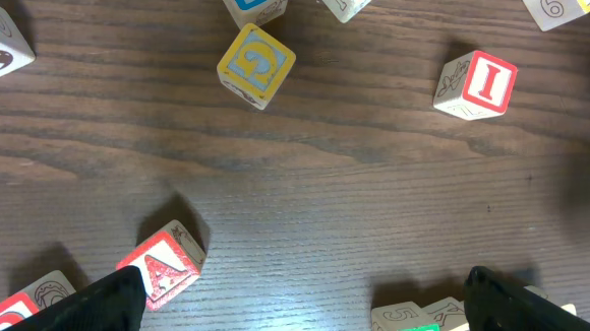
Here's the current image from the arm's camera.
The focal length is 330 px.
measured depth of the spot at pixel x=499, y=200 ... 224 mm
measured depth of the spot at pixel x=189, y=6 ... 191 mm
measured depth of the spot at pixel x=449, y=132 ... 217 mm
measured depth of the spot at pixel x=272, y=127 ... 199 mm
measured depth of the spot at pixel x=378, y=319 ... 201 mm
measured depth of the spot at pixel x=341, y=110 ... 206 mm
